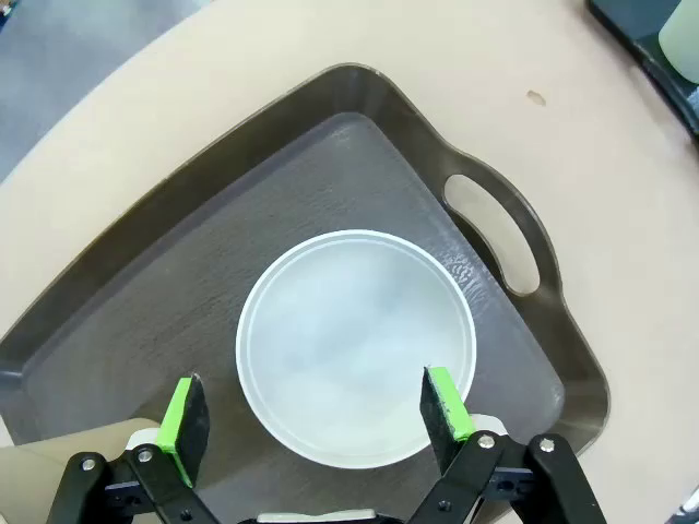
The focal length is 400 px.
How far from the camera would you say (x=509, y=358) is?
22.6cm

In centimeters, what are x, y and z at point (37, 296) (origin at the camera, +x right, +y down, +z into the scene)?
(-24.9, 2.1, 25.8)

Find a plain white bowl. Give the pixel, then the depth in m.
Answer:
[356,345], 0.225 m

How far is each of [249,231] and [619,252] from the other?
256 mm

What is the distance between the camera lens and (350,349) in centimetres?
22.5

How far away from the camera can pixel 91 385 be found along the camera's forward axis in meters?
0.243

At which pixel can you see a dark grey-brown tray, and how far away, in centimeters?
(132, 329), 24.6 centimeters

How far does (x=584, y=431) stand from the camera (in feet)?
0.655

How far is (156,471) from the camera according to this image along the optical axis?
8.3 centimetres

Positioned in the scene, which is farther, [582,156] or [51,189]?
[51,189]

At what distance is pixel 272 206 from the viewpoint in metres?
0.250

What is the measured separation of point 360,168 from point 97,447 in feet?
0.732

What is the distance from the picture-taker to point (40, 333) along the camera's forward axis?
0.245 meters

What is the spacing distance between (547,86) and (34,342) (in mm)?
447

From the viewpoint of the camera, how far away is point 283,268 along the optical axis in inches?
7.49

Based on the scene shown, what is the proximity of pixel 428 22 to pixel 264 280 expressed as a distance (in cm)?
23.7

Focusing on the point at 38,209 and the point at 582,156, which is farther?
the point at 38,209

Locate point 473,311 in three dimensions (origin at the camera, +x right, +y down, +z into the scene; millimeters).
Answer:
(80, 25, 231)

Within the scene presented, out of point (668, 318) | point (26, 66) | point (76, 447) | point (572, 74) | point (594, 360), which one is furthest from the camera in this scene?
point (26, 66)
